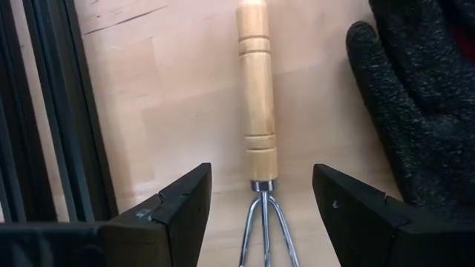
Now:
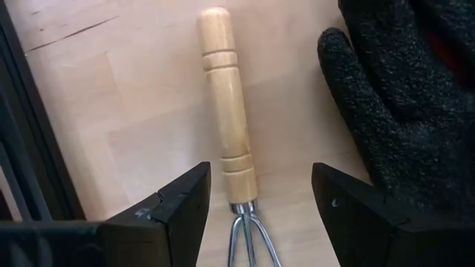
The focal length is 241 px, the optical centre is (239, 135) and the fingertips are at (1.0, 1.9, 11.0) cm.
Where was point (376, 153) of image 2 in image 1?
[397, 141]
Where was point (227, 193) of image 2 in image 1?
[249, 170]
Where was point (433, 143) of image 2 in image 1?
[457, 135]
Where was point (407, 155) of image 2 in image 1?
[429, 144]
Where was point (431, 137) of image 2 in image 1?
[455, 129]
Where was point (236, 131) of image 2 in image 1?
[263, 111]
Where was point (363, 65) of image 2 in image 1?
[388, 56]
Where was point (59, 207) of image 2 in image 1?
[94, 179]
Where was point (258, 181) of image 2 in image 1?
[280, 162]
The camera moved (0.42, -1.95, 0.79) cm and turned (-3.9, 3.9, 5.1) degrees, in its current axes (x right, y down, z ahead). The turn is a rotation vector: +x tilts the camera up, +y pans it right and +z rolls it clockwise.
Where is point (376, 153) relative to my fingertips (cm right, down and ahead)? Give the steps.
Match in image 1: (397, 141)
Lens distortion: small
With the camera's turn undone = (397, 141) rotated by (3.9, -3.9, -5.1) degrees = (374, 112)
Parallax in y = 112 − 153 = -41 px
Pixels from centre = 112 − 135 = -23 px
Depth = (focal length × move down − pixels from centre × move ahead) ÷ parallax = (241 × (-1.95) − (-23) × 0.79) ÷ (-41) = (-469.95 − (-18.17)) ÷ (-41) = -451.78 ÷ (-41) = 11.0 cm
Right of the camera = (x − centre x) × depth ÷ focal length = (376 − 239) × 11.0 ÷ 241 = 6.3 cm
Down from the camera = (y − centre y) × depth ÷ focal length = (153 − 135) × 11.0 ÷ 241 = 0.8 cm
Offset = (right, down, depth) − fingertips = (6.3, 0.8, 11.0) − (1.0, 1.9, 11.0) = (5.3, -1.1, 0.0) cm
Is that point where the fingertips would close? no
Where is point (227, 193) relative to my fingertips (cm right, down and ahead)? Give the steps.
Match in image 1: (249, 170)
Lens distortion: small
With the camera's turn undone = (249, 170) rotated by (3.9, -3.9, -5.1) degrees = (235, 153)
Parallax in y = 153 − 193 = -40 px
Pixels from centre = 153 − 135 = 18 px
Depth = (focal length × move down − pixels from centre × move ahead) ÷ parallax = (241 × (-1.95) − 18 × 0.79) ÷ (-40) = (-469.95 − 14.22) ÷ (-40) = -484.17 ÷ (-40) = 12.1 cm
Right of the camera = (x − centre x) × depth ÷ focal length = (227 − 239) × 12.1 ÷ 241 = -0.6 cm
Down from the camera = (y − centre y) × depth ÷ focal length = (193 − 135) × 12.1 ÷ 241 = 2.9 cm
Offset = (right, down, depth) − fingertips = (-0.6, 2.9, 12.1) − (1.0, 1.9, 11.0) = (-1.6, 1.0, 1.1) cm
Is that point where the fingertips would close? maybe
